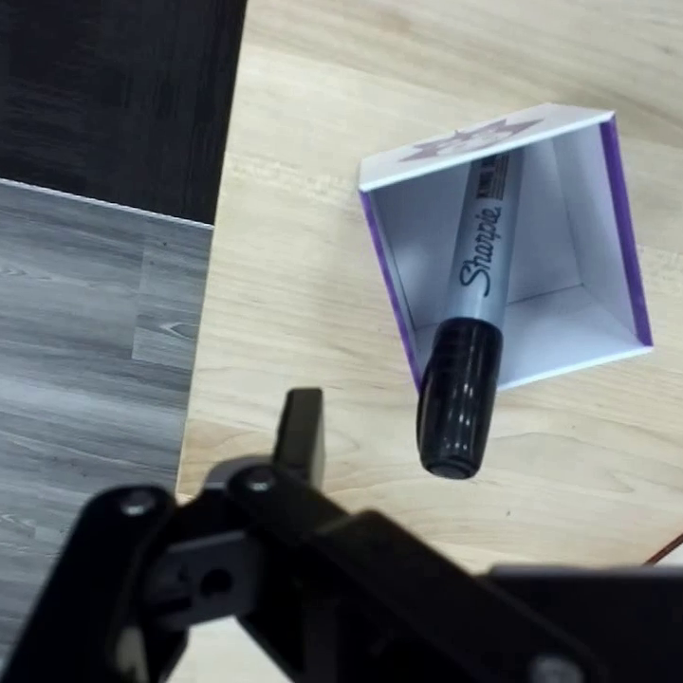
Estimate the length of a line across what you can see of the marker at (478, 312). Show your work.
Real size: about 1.9 cm
Edge pixels: (445, 307), (503, 317)
Size in the image = sqrt((503 - 445)^2 + (317 - 307)^2) = 59 px
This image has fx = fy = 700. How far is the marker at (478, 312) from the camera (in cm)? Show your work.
Depth = focal length * real size / size in the image = 700 * 1.9 / 59 = 22.5 cm
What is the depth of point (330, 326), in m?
0.313
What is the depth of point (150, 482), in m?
1.320
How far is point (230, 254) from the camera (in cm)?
30.1
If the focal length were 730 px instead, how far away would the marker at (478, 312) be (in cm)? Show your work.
Depth = focal length * real size / size in the image = 730 * 1.9 / 59 = 23.5 cm
